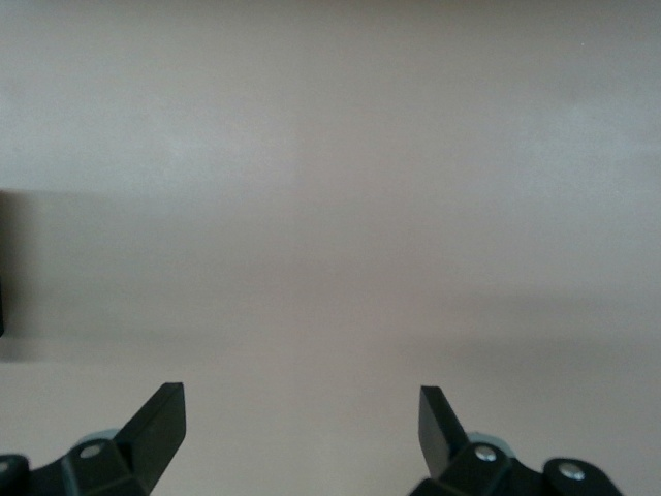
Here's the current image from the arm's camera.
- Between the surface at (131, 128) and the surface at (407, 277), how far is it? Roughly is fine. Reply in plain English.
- About 43cm apart.
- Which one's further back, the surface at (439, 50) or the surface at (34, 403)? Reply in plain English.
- The surface at (34, 403) is further.
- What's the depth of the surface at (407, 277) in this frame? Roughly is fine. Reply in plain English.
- About 54cm.
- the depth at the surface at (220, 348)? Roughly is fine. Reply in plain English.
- Maybe 57cm.
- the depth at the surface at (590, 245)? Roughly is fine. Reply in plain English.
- Approximately 53cm.
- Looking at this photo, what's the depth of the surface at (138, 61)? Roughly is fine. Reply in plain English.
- Roughly 53cm from the viewpoint.
